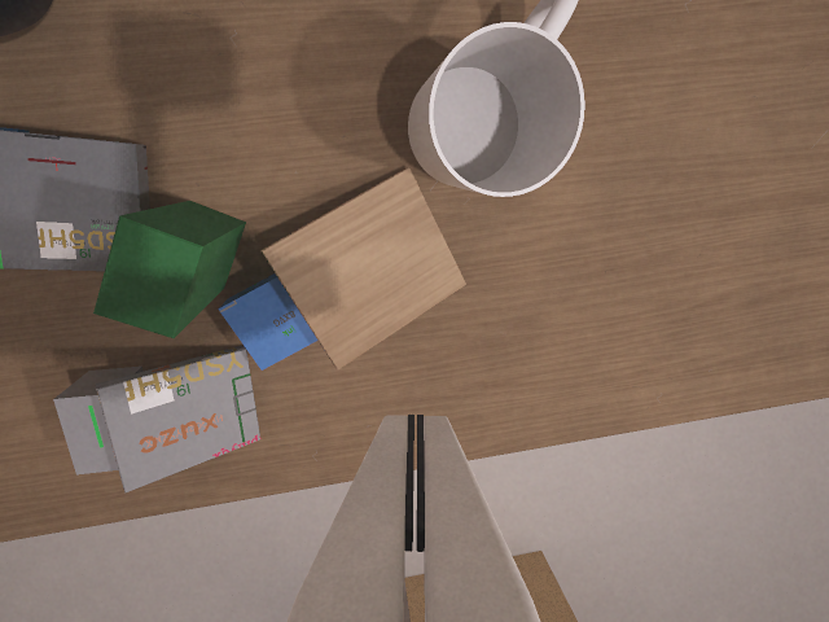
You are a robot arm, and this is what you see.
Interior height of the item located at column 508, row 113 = 8 centimetres
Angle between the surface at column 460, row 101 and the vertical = 90°
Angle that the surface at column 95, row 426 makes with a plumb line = 90°
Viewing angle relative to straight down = 19°
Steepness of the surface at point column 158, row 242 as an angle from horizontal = 0°
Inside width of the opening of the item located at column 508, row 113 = 7 centimetres
